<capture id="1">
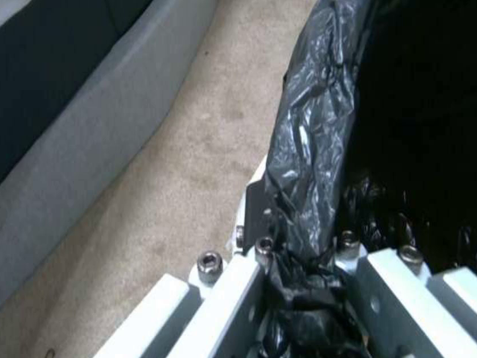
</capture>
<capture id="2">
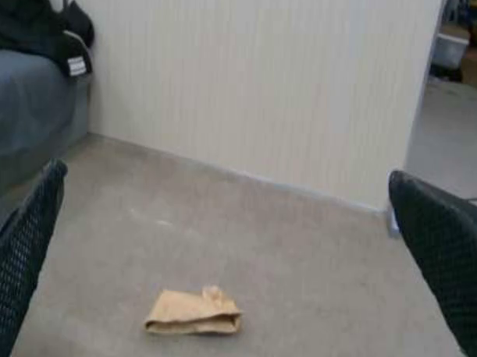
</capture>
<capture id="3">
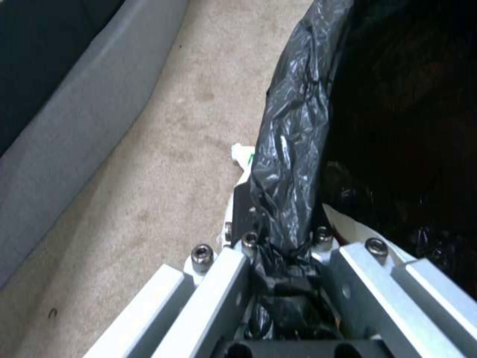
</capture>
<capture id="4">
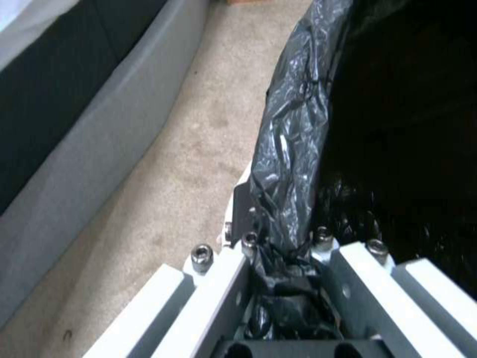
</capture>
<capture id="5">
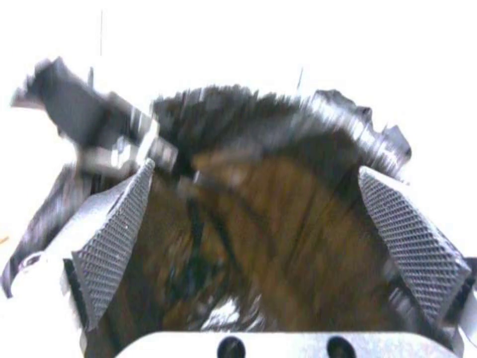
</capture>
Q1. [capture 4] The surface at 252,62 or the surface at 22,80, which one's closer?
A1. The surface at 22,80.

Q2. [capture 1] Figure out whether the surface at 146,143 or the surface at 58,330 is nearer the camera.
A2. The surface at 58,330.

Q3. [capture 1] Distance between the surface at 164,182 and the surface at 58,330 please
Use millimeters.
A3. About 282 mm.

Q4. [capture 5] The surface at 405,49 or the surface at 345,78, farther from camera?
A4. The surface at 345,78.

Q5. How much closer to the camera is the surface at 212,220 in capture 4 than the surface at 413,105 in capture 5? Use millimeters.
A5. 397 mm.

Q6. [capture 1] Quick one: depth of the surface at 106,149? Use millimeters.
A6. About 607 mm.

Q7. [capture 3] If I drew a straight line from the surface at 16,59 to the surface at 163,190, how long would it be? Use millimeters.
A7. About 310 mm.

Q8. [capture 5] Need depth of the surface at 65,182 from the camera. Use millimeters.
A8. About 141 mm.

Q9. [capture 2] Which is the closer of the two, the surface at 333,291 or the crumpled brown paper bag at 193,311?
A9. The crumpled brown paper bag at 193,311.

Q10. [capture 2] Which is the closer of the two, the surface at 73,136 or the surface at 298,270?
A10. The surface at 298,270.

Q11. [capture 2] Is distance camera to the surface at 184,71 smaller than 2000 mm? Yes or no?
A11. Yes.

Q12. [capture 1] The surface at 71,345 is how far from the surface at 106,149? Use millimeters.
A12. About 286 mm.

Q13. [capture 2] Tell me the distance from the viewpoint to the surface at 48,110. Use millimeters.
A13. About 1217 mm.

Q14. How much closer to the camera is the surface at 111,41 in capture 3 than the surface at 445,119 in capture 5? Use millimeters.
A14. 313 mm.

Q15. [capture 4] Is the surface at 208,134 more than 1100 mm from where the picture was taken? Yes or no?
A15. No.

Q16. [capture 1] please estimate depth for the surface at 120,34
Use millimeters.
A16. About 571 mm.

